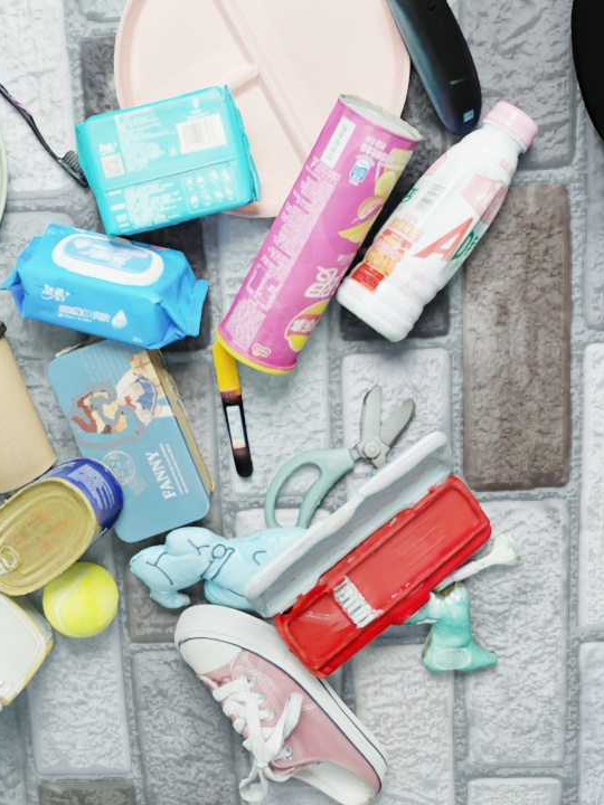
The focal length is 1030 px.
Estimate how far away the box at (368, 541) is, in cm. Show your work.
Edge pixels: (282, 637), (466, 484)
Actual size across the line of sight ≈ 19.5 cm
Apparent size = √((466 - 282)² + (637 - 484)²) = 239 px
Distance from the camera = focal length · actual size / apparent size = 1030 · 19.5 / 239 = 84.0 cm
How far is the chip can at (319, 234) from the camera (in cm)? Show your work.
Edge pixels: (386, 111), (250, 367)
Actual size across the line of sight ≈ 22.2 cm
Apparent size = √((386 - 250)² + (367 - 111)²) = 290 px
Distance from the camera = focal length · actual size / apparent size = 1030 · 22.2 / 290 = 78.8 cm
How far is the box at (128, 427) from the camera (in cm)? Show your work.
Edge pixels: (92, 337), (174, 529)
Actual size across the line of sight ≈ 17.5 cm
Apparent size = √((174 - 92)² + (529 - 337)²) = 209 px
Distance from the camera = focal length · actual size / apparent size = 1030 · 17.5 / 209 = 86.2 cm
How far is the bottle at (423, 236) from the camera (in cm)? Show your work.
Edge pixels: (522, 111), (362, 322)
Actual size across the line of sight ≈ 20.8 cm
Apparent size = √((522 - 362)² + (322 - 111)²) = 265 px
Distance from the camera = focal length · actual size / apparent size = 1030 · 20.8 / 265 = 80.8 cm
